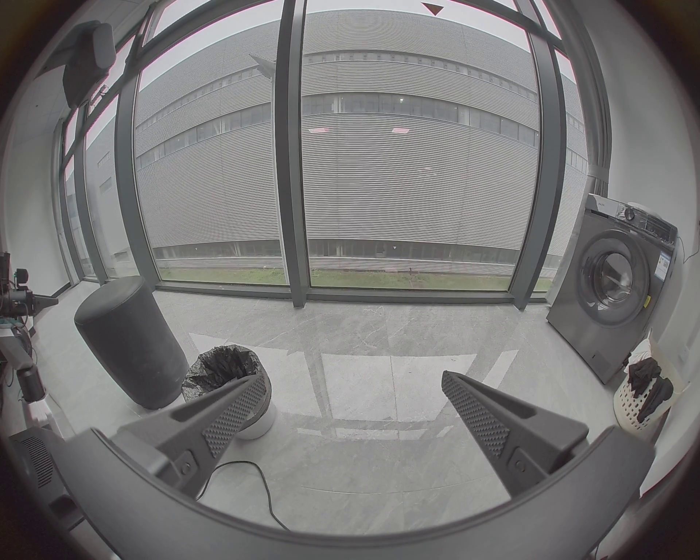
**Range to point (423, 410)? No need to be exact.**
Approximately 38 centimeters.

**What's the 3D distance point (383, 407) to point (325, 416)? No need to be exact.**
Approximately 13 centimeters.

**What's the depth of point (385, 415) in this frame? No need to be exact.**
Approximately 37 centimeters.

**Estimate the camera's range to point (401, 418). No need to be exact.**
Approximately 37 centimeters.

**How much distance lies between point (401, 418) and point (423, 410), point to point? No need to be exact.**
Approximately 6 centimeters.

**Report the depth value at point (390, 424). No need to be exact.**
Approximately 37 centimeters.

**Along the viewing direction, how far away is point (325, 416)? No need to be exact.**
Approximately 36 centimeters.

